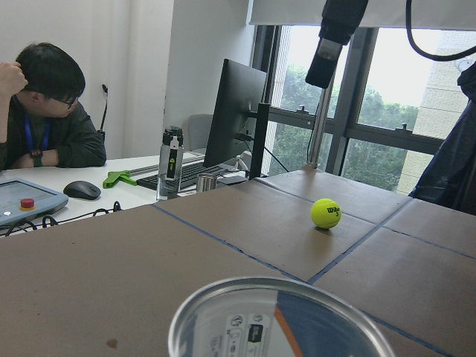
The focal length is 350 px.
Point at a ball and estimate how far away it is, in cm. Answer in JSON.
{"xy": [326, 213], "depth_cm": 75.8}
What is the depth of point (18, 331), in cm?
37.3
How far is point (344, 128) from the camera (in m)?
2.68
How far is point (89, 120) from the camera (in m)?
1.41
